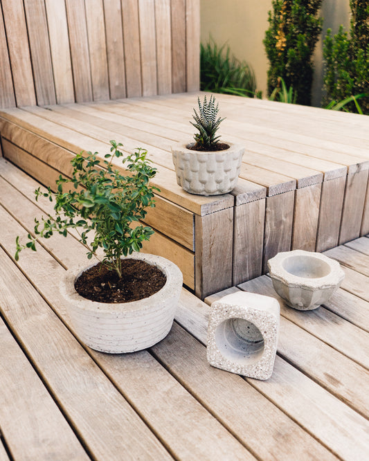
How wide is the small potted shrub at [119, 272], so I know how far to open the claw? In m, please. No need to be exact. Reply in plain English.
Around 0.3 m, I'd say.
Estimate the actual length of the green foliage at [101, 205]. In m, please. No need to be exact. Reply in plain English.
Best guess, 0.4 m.
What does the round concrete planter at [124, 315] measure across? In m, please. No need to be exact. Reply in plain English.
That'd be about 0.2 m.
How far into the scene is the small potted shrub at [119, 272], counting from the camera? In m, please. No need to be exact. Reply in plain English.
1.6 m from the camera.
